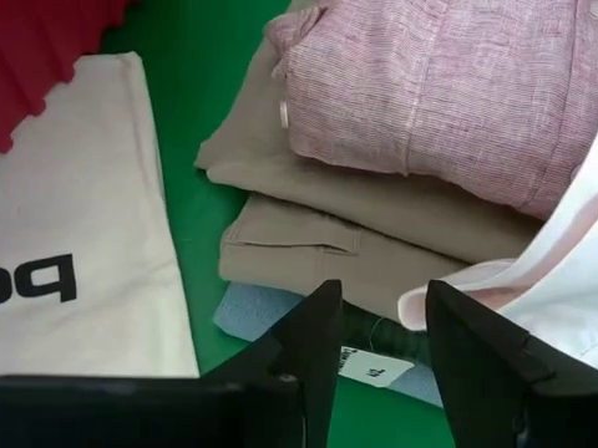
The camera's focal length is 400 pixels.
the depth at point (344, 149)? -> About 17.5 centimeters.
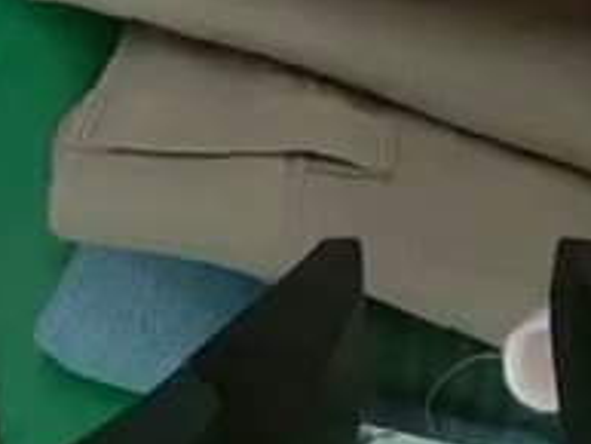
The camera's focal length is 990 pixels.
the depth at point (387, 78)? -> About 18.3 centimeters.
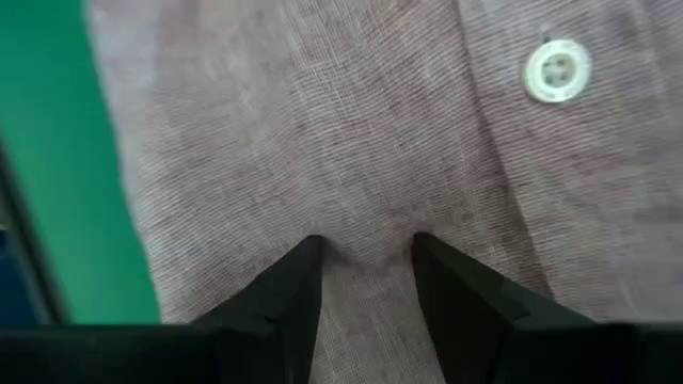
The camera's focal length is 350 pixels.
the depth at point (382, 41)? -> About 9.2 centimeters.
